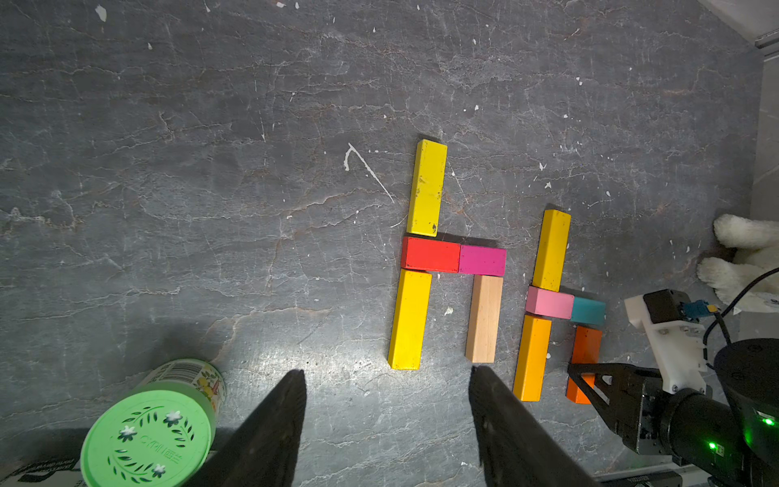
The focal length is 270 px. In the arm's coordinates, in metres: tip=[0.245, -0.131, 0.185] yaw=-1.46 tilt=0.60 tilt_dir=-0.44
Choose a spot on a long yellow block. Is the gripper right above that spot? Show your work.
Long yellow block: pixel (404, 359)
Going straight down, the gripper lands at: (327, 298)
Gap right in the image ≈ 0.072 m
Gap up in the image ≈ -0.057 m
Image right, in the arm's axes = (cos(yaw), sin(yaw)) = (cos(-1.46), sin(-1.46)) = (0.111, -0.994)
Image up, in the arm's axes = (-sin(yaw), cos(yaw)) = (0.994, 0.111)
Move = gap right × image right + gap up × image up = 0.072 × (0.111, -0.994) + (-0.057) × (0.994, 0.111) = (-0.049, -0.078) m
New position = tip + move = (0.245, -0.131) + (-0.049, -0.078) = (0.196, -0.209) m
Distance to move = √((-0.049)² + (-0.078)²) = 0.092 m
Lined up (within 0.02 m)? 0.092 ≥ 0.02, so no
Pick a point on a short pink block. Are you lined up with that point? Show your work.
Short pink block: pixel (547, 303)
Going straight down, the gripper lands at: (327, 298)
Gap right in the image ≈ 0.256 m
Gap up in the image ≈ -0.019 m
Image right, in the arm's axes = (cos(yaw), sin(yaw)) = (cos(-1.46), sin(-1.46)) = (0.111, -0.994)
Image up, in the arm's axes = (-sin(yaw), cos(yaw)) = (0.994, 0.111)
Move = gap right × image right + gap up × image up = 0.256 × (0.111, -0.994) + (-0.019) × (0.994, 0.111) = (0.010, -0.257) m
New position = tip + move = (0.245, -0.131) + (0.010, -0.257) = (0.255, -0.388) m
Distance to move = √(0.010² + (-0.257)²) = 0.257 m
Lined up (within 0.02 m)? 0.257 ≥ 0.02, so no
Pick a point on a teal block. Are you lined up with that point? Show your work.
Teal block: pixel (588, 313)
Going straight down, the gripper lands at: (327, 298)
Gap right in the image ≈ 0.325 m
Gap up in the image ≈ -0.036 m
Image right, in the arm's axes = (cos(yaw), sin(yaw)) = (cos(-1.46), sin(-1.46)) = (0.111, -0.994)
Image up, in the arm's axes = (-sin(yaw), cos(yaw)) = (0.994, 0.111)
Move = gap right × image right + gap up × image up = 0.325 × (0.111, -0.994) + (-0.036) × (0.994, 0.111) = (0.000, -0.327) m
New position = tip + move = (0.245, -0.131) + (0.000, -0.327) = (0.245, -0.458) m
Distance to move = √(0.000² + (-0.327)²) = 0.327 m
Lined up (within 0.02 m)? 0.327 ≥ 0.02, so no
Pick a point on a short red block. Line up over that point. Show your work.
Short red block: pixel (426, 254)
Going straight down, the gripper lands at: (327, 298)
Gap right in the image ≈ 0.094 m
Gap up in the image ≈ 0.038 m
Image right, in the arm's axes = (cos(yaw), sin(yaw)) = (cos(-1.46), sin(-1.46)) = (0.111, -0.994)
Image up, in the arm's axes = (-sin(yaw), cos(yaw)) = (0.994, 0.111)
Move = gap right × image right + gap up × image up = 0.094 × (0.111, -0.994) + 0.038 × (0.994, 0.111) = (0.048, -0.089) m
New position = tip + move = (0.245, -0.131) + (0.048, -0.089) = (0.293, -0.220) m
Distance to move = √(0.048² + (-0.089)²) = 0.101 m
Already lined up (within 0.02 m)? 0.101 ≥ 0.02, so no
